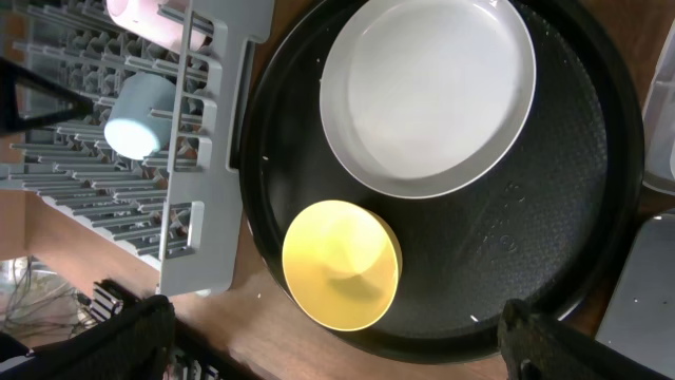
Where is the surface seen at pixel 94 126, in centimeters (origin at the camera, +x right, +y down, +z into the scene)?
(-39.2, -10.3, 55.4)

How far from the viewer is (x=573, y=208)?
0.851 feet

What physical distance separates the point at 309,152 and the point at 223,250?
16.7cm

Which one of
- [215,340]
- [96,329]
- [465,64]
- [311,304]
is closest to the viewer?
[96,329]

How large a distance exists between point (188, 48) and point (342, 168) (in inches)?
7.45

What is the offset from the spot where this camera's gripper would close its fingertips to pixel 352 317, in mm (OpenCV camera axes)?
(17, 86, 227)

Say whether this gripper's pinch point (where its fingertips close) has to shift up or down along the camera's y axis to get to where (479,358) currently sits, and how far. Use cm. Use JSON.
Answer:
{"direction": "down", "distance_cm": 10.7}

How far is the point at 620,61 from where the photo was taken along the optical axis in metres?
0.229

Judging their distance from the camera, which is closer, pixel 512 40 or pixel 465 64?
pixel 512 40

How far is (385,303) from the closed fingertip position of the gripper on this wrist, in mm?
218

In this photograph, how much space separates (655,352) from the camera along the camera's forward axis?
0.241 metres

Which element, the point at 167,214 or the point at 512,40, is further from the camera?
the point at 167,214

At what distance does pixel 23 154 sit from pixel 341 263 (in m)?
0.617

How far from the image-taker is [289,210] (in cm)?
39.6

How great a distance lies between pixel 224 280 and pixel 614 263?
0.399 m

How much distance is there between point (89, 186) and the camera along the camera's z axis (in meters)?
0.591

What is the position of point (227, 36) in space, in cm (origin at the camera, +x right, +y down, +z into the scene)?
(-11.2, -16.0, 35.6)

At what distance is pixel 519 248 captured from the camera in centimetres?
28.0

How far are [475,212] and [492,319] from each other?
9.3 centimetres

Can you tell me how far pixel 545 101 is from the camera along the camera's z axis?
26.4 centimetres

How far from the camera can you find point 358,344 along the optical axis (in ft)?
1.121

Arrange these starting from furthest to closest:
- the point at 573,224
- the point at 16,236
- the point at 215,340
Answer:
the point at 16,236 → the point at 215,340 → the point at 573,224

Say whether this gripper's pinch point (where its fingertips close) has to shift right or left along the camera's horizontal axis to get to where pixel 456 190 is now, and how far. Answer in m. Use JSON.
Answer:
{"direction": "right", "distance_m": 0.108}

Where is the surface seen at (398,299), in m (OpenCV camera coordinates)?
(0.062, 0.108, 0.334)

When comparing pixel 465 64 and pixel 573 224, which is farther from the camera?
pixel 465 64

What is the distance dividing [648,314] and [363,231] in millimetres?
225

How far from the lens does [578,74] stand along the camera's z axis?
252 mm
